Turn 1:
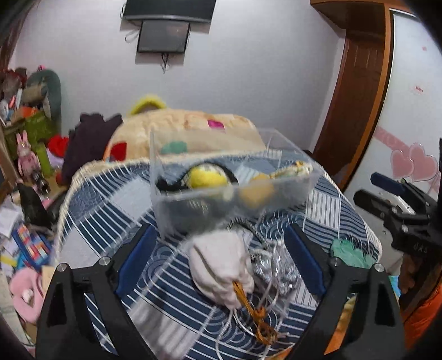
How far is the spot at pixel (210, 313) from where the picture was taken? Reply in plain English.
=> 140 mm from the camera.
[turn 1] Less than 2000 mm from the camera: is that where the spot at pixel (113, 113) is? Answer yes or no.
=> Yes.
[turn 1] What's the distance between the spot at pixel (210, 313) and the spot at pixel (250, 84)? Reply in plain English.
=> It's about 1729 mm.
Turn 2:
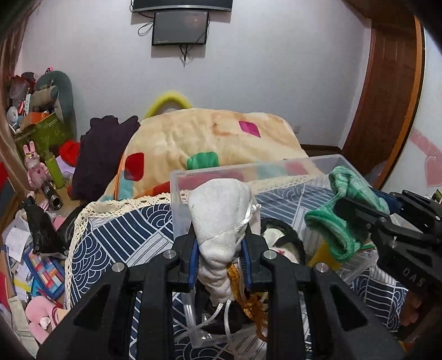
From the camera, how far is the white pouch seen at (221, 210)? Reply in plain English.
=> Depth: 94 mm.
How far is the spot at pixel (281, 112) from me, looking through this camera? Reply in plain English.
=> I'd estimate 1509 mm.
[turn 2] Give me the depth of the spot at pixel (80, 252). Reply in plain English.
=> About 160 mm from the camera.
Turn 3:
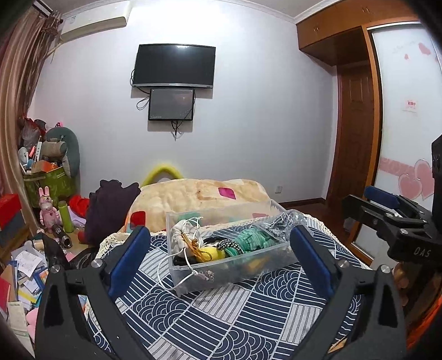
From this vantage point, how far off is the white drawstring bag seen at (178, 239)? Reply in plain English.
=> The depth is 259 mm.
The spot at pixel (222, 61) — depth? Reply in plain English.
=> That's 1380 mm.
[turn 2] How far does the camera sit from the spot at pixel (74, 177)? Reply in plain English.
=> 454 mm from the camera.
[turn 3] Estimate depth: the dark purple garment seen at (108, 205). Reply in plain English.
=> Its depth is about 643 mm.
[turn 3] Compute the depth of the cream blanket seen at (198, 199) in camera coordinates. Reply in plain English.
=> It's roughly 778 mm from the lens.
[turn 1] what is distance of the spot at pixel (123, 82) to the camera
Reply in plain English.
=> About 1095 mm.
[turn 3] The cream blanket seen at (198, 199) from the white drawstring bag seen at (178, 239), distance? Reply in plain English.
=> The distance is about 520 mm.
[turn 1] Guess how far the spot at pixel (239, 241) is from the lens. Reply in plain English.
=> 151 mm or so.
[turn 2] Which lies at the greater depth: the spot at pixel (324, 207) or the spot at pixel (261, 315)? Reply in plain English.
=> That's the spot at pixel (324, 207).
